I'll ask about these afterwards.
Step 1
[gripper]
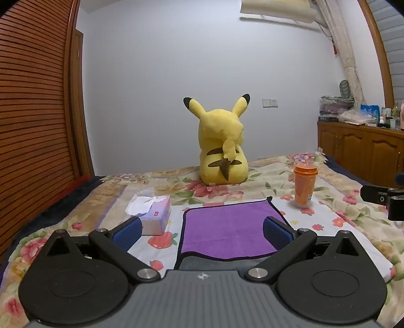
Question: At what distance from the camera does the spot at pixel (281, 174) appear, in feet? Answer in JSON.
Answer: {"estimate_ft": 3}

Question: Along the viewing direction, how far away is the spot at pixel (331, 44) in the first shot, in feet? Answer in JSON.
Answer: {"estimate_ft": 5}

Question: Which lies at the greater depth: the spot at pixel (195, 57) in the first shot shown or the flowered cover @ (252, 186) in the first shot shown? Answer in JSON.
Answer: {"estimate": "spot at pixel (195, 57) in the first shot shown"}

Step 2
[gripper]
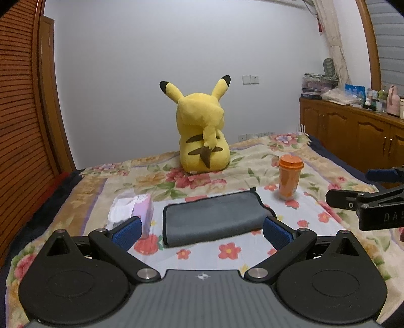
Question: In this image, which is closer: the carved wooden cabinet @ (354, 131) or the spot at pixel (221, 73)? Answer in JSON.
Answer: {"estimate": "carved wooden cabinet @ (354, 131)"}

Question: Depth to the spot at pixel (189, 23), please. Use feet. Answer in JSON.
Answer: {"estimate_ft": 4}

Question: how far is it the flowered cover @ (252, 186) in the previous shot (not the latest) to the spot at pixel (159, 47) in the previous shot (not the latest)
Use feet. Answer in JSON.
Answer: {"estimate_ft": 5}

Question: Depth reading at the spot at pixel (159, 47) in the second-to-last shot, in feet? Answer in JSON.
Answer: {"estimate_ft": 5}

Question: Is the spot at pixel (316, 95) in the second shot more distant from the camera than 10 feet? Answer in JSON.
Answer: {"estimate": false}

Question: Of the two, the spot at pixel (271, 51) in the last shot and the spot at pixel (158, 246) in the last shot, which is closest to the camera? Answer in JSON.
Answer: {"estimate": "spot at pixel (158, 246) in the last shot"}

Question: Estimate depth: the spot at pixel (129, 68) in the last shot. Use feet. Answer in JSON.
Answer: {"estimate_ft": 5}

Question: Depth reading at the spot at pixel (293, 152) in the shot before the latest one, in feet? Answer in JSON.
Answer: {"estimate_ft": 6}

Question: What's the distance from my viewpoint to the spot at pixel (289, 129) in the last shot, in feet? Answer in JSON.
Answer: {"estimate_ft": 6}

